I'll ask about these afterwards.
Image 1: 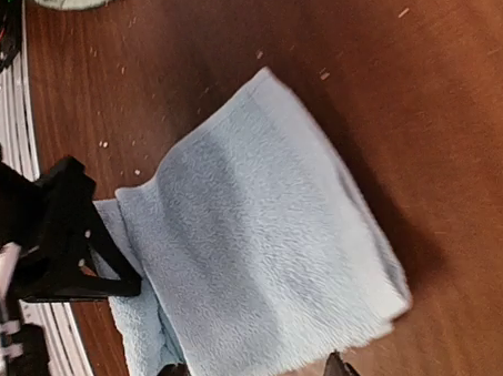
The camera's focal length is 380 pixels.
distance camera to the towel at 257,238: 0.215 metres
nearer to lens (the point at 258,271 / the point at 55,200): the point at 55,200
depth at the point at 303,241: 0.200 metres
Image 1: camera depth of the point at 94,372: 0.332 metres
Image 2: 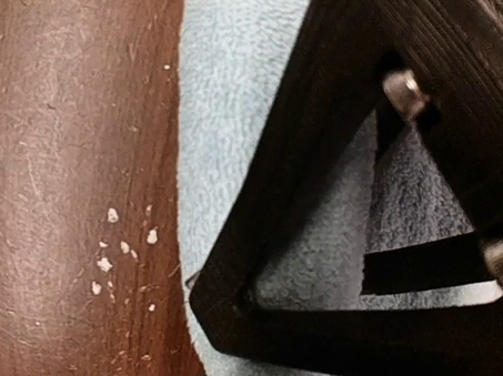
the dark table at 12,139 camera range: 0.098 metres
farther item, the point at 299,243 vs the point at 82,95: the point at 82,95
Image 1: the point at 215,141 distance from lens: 0.232 metres
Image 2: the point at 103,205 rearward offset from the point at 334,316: 0.047 metres
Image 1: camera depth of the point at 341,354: 0.196 metres
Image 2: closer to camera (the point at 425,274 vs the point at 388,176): the point at 425,274
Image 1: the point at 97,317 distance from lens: 0.320 metres
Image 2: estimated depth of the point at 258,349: 0.068 metres
